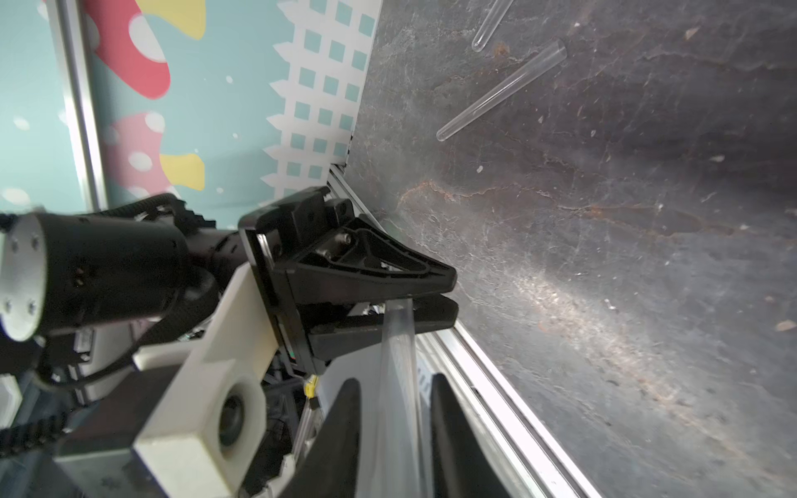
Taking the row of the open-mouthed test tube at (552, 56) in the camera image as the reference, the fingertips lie below it.
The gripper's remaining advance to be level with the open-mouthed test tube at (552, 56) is 223 mm.
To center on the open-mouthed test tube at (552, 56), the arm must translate right.
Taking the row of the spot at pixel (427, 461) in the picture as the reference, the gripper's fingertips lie above it.
